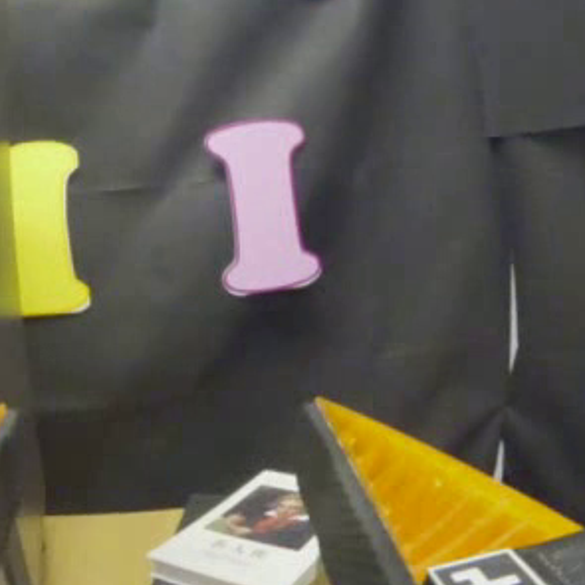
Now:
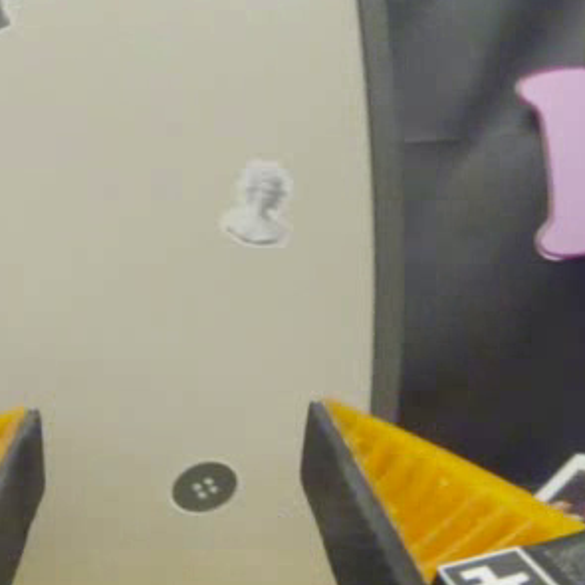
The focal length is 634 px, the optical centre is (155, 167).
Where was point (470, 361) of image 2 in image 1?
[156, 387]
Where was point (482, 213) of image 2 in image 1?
[173, 253]
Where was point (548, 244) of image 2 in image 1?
[234, 282]
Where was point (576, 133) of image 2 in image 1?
[261, 181]
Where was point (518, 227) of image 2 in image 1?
[207, 266]
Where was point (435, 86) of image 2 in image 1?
[133, 137]
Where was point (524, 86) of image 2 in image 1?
[211, 139]
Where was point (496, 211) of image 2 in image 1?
[186, 251]
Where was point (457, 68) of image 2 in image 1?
[154, 120]
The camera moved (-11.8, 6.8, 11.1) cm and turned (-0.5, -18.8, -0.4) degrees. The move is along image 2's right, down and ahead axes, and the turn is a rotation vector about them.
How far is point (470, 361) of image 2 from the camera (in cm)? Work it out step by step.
Same point in image 1: (156, 387)
Lens distortion: too large to triangulate
Depth ≈ 73.8 cm
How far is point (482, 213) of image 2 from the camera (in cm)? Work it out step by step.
Same point in image 1: (173, 253)
Lens distortion: too large to triangulate
Depth ≈ 76.1 cm
